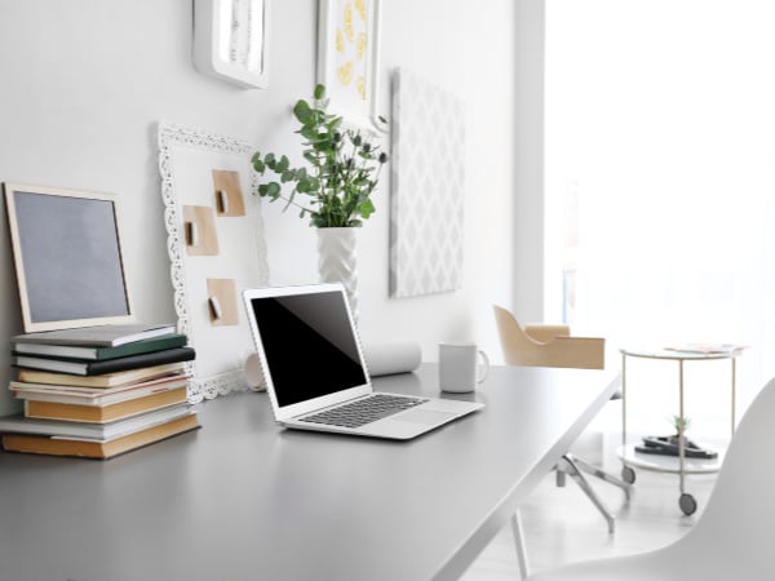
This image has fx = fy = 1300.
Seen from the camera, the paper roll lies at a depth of 2.54m.
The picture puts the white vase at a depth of 2.58m.
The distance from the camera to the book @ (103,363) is 1.82m.
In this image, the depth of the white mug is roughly 2.34m.
